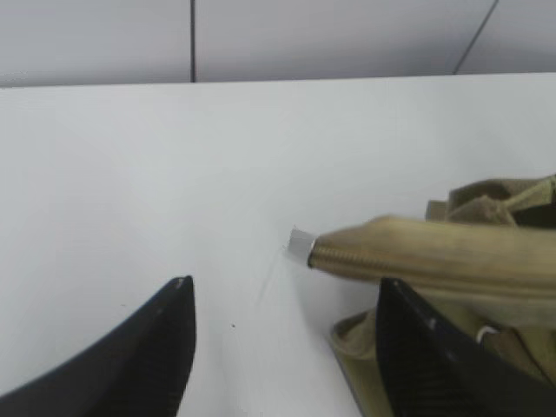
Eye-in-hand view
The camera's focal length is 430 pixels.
For this image, determine the depth of the point at 456,62. [m] -> 0.584 metres
How far away from the viewer does the point at 241,34 sit? [m] -> 0.447 metres
depth from camera for the point at 291,88
[m] -> 0.462 metres
The point at 341,313 is how far from the camera? [m] -> 0.324 metres
Which is at less depth: the point at 189,302 or the point at 265,400? -> the point at 189,302
